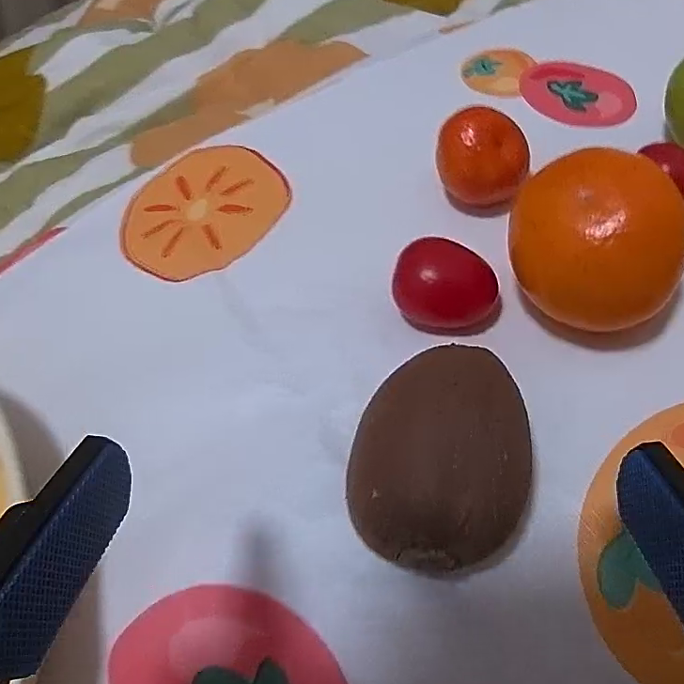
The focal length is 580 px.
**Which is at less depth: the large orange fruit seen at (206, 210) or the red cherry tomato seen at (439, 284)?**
red cherry tomato

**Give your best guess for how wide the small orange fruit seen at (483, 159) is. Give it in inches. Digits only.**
1.4

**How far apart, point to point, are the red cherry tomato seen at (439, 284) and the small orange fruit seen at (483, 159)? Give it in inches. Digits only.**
2.3

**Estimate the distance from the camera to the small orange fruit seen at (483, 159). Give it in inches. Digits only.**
8.3

